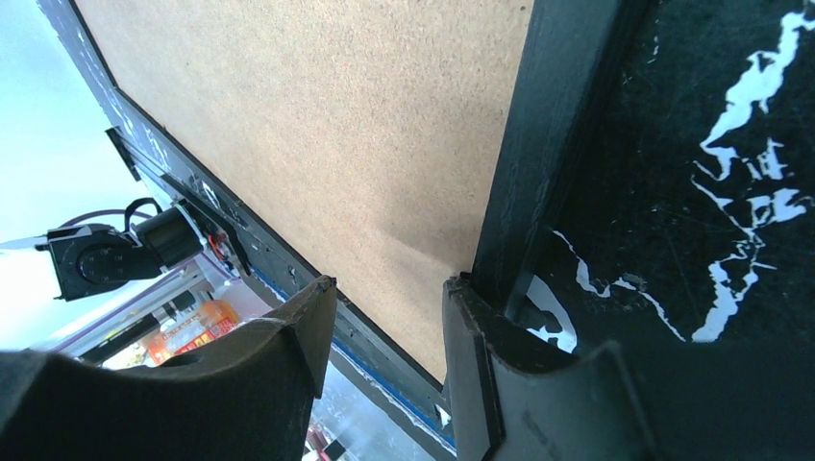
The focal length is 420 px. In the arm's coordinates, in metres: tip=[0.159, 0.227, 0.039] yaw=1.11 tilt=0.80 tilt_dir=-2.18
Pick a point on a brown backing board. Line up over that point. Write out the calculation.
Brown backing board: pixel (332, 100)
Going straight down, the gripper lands at: (433, 248)
Gap right in the image ~ -0.049 m
Gap up in the image ~ 0.045 m
Image right, in the arm's axes = (cos(yaw), sin(yaw)) = (cos(1.11), sin(1.11)) = (0.445, 0.896)
Image up, in the arm's axes = (-sin(yaw), cos(yaw)) = (-0.896, 0.445)
Move = gap right * image right + gap up * image up = -0.049 * (0.445, 0.896) + 0.045 * (-0.896, 0.445) = (-0.062, -0.024) m
Goal = tip + move = (0.159, 0.227) + (-0.062, -0.024) = (0.097, 0.203) m
Length of the move = sqrt((-0.062)**2 + (-0.024)**2) = 0.066 m
Already lined up (within 0.02 m)? 0.066 >= 0.02, so no
